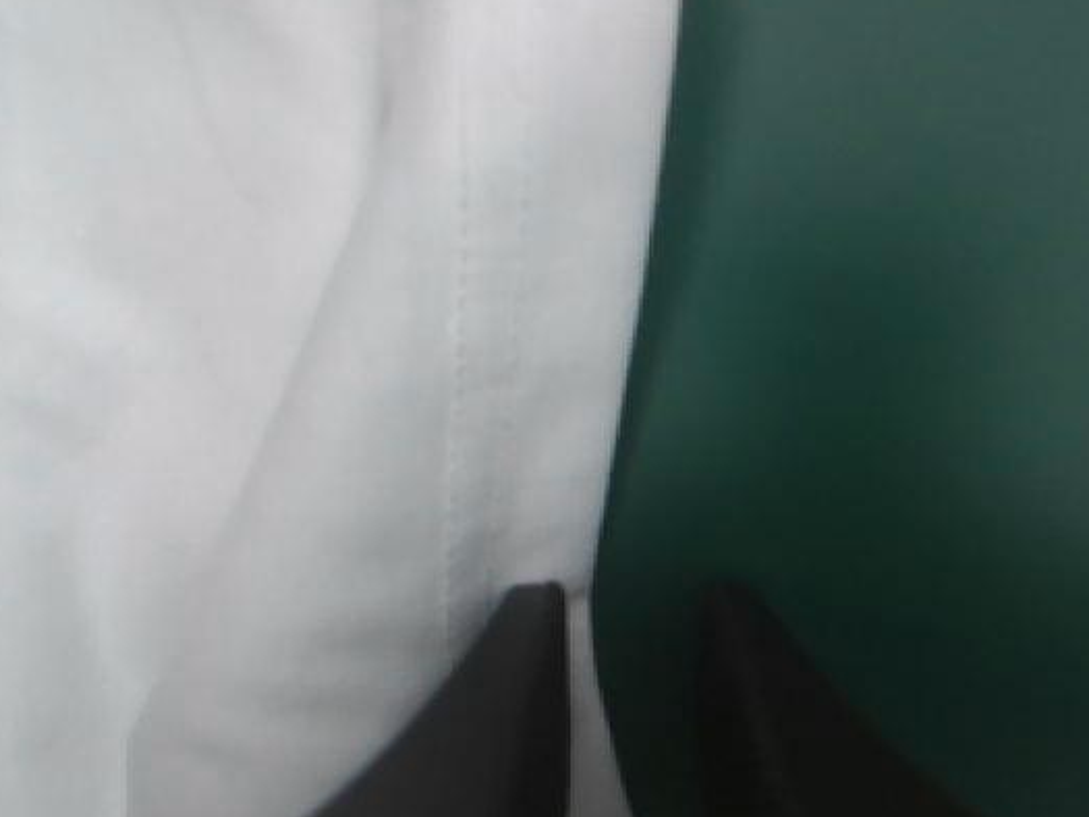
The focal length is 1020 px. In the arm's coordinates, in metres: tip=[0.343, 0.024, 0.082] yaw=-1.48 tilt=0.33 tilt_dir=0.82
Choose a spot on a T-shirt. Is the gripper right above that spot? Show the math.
T-shirt: pixel (225, 357)
Spot straight below the gripper: (630, 651)
Error right in the image ~ -0.052 m
Error up in the image ~ 0.034 m
Image right, in the arm's axes = (cos(yaw), sin(yaw)) = (cos(-1.48), sin(-1.48)) = (0.091, -0.996)
Image up, in the arm's axes = (-sin(yaw), cos(yaw)) = (0.996, 0.091)
Move = error right * image right + error up * image up = -0.052 * (0.091, -0.996) + 0.034 * (0.996, 0.091) = (0.029, 0.055) m
Goal = tip + move = (0.343, 0.024) + (0.029, 0.055) = (0.372, 0.079) m
Distance to move = sqrt(0.029**2 + 0.055**2) = 0.062 m
Lined up (within 0.02 m)? 0.062 >= 0.02, so no
